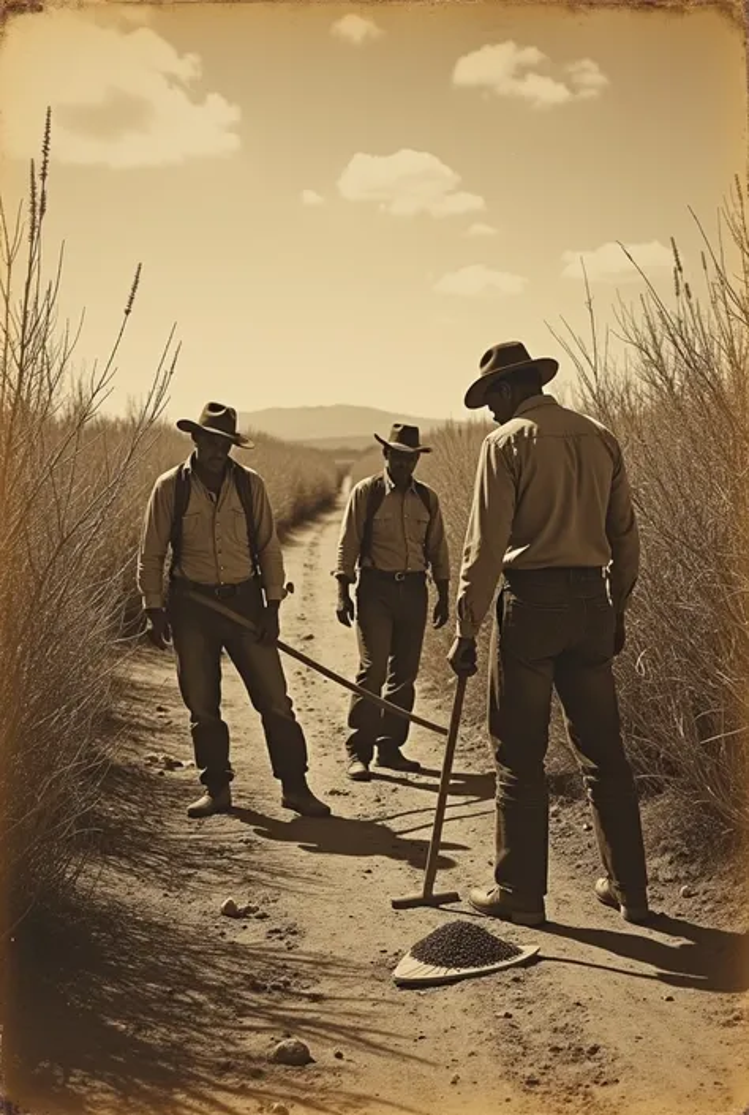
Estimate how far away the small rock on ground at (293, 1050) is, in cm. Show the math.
Edge pixels: (268, 1053), (314, 1060)
True size ≈ 12.5 cm
Size in the image = √((314 − 268)² + (1060 − 1053)²) = 47 px
Focal length ≈ 1200 px
Depth = focal length × true size ÷ size in the image = 1200 × 12.5 ÷ 47 = 319.1 cm
